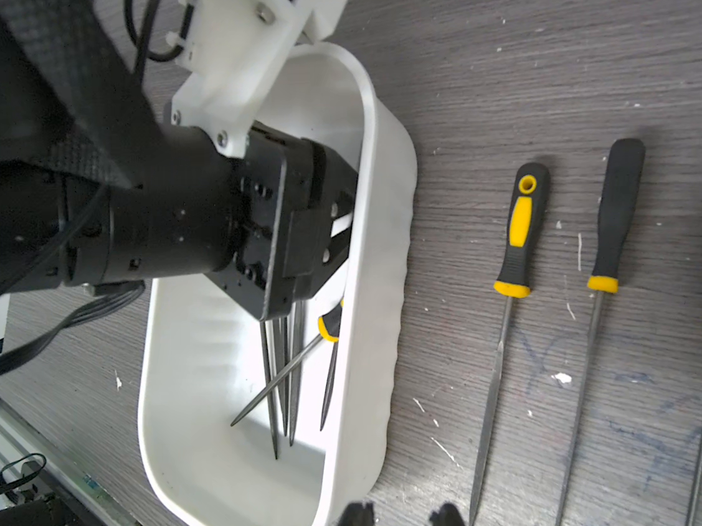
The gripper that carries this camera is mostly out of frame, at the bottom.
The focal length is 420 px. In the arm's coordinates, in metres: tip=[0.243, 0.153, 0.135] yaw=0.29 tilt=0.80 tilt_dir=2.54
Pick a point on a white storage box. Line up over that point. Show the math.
White storage box: pixel (257, 502)
Going straight down, the gripper lands at: (554, 429)
Error right in the picture ≈ -0.166 m
Error up in the picture ≈ -0.053 m
Picture right, in the arm's axes = (cos(yaw), sin(yaw)) = (cos(0.29), sin(0.29)) = (0.958, 0.286)
Picture up, in the arm's axes = (-sin(yaw), cos(yaw)) = (-0.286, 0.958)
Move = error right × picture right + error up × picture up = -0.166 × (0.958, 0.286) + (-0.053) × (-0.286, 0.958) = (-0.144, -0.098) m
Target = tip + move = (0.243, 0.153) + (-0.144, -0.098) = (0.099, 0.055) m
Distance to move = √((-0.144)² + (-0.098)²) = 0.174 m
Lined up to begin with (within 0.02 m)? 0.174 ≥ 0.02, so no
